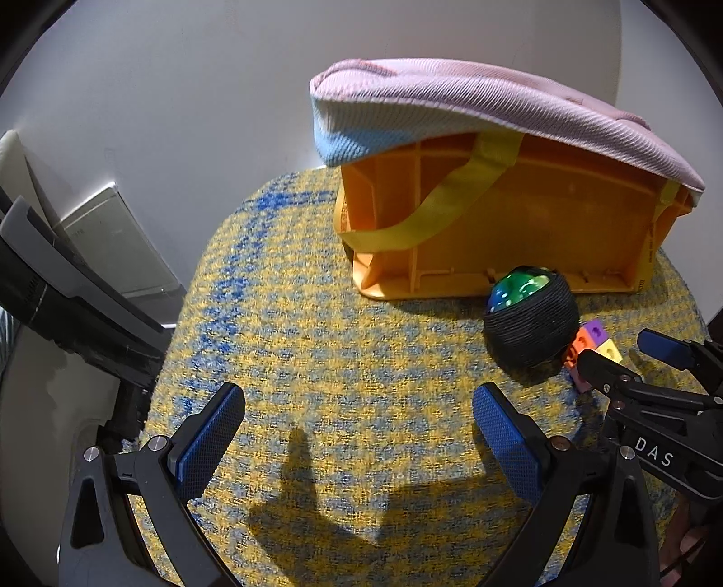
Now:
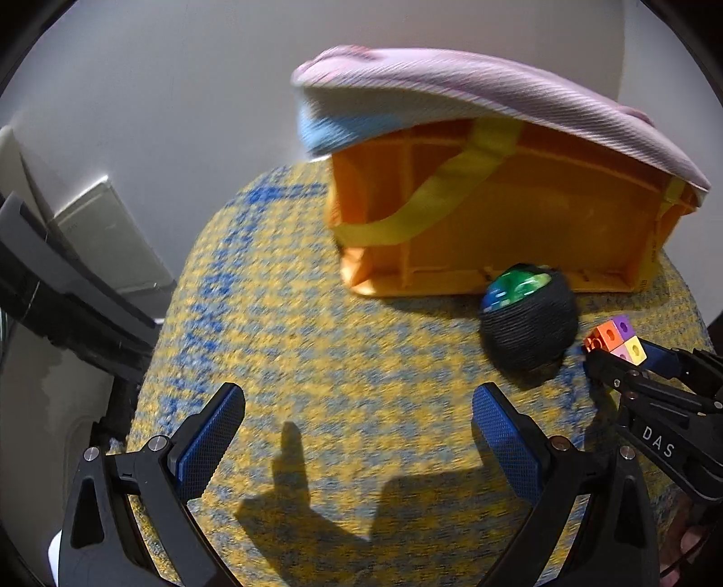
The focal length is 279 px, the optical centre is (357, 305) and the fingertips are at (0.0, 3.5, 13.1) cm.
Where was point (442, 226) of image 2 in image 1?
[448, 232]
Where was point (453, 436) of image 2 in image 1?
[460, 430]
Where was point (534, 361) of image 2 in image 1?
[536, 358]
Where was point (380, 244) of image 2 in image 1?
[389, 249]
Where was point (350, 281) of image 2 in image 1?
[360, 285]
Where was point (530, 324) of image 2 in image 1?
[532, 323]
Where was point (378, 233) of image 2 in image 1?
[387, 239]
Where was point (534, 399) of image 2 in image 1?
[537, 395]
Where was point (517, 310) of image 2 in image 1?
[518, 309]
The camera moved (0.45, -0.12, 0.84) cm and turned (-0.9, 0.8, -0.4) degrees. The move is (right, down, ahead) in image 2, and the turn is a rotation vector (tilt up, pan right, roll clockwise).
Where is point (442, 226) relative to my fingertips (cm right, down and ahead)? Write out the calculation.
Same point in image 1: (448, 232)
Lens distortion: small
With the camera's turn undone = (448, 232) rotated by (0.9, -0.8, 0.4) degrees = (445, 228)
Shift in x = 445 − 442 = 3 px, too small to triangulate
Depth by eye ≈ 14.5 cm
Right of the camera ≈ 4.7 cm
Down from the camera ≈ -4.4 cm
Offset = (right, down, depth) − fingertips = (4.7, -4.4, 14.5) − (0.0, 3.5, 13.1) = (4.7, -7.9, 1.4) cm
If I closed now, would that point be between the fingertips? no
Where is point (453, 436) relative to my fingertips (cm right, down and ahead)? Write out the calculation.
Same point in image 1: (460, 430)
Lens distortion: large, but it mostly cancels out here
With the camera's turn undone = (460, 430) rotated by (0.9, -0.8, 0.4) degrees = (454, 425)
Shift in y = 425 − 436 = -11 px
Pixels from centre = 425 − 305 = 120 px
Depth = (focal length × move down − pixels from centre × move ahead) / shift = (279 × (-0.12) − 120 × 0.84) / (-11) = (-33.48 − 100.8) / (-11) = -134.28 / (-11) = 12.2 cm
Right of the camera ≈ 4.8 cm
Down from the camera ≈ 6.5 cm
Offset = (right, down, depth) − fingertips = (4.8, 6.5, 12.2) − (0.0, 3.5, 13.1) = (4.8, 3.0, -0.9) cm
If I closed now, would that point be between the fingertips? no
